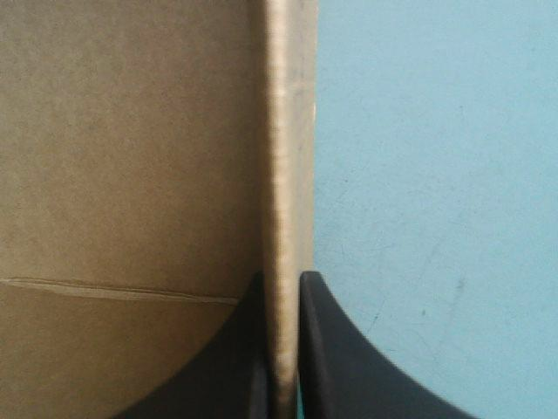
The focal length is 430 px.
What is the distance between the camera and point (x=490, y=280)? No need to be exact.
34 cm

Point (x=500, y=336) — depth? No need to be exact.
34 cm

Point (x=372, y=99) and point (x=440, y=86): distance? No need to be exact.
6 cm

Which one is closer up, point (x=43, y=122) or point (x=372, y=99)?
point (x=43, y=122)

